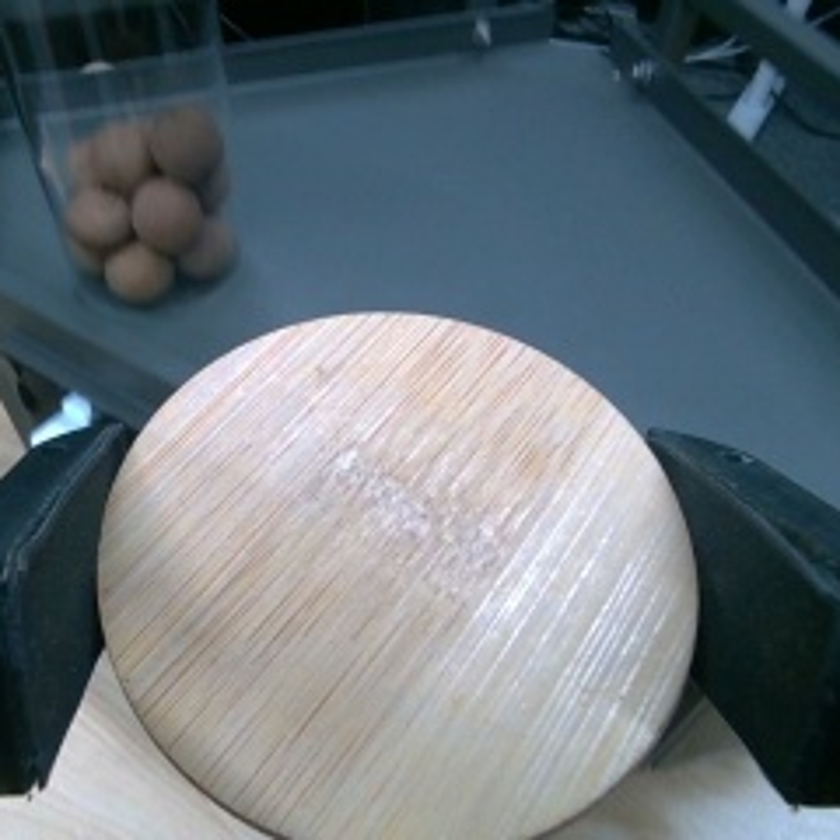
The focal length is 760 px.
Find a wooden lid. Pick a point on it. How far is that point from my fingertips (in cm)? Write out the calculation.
Where the fingertips would meet: at (369, 478), depth ≈ 11.2 cm
Wooden lid: at (400, 593), depth ≈ 8.4 cm
Forward = object depth - fingertip depth = 8.4 - 11.2 = -2.8 cm
Right of the fingertips ≈ 0.1 cm
Down from the fingertips ≈ 1.1 cm
Straight-line distance = √(forward² + right² + down²) = √((-2.8)² + 0.1² + 1.1²) = 3.0 cm
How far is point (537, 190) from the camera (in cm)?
29.5
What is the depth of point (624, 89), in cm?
34.0
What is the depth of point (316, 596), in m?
0.084
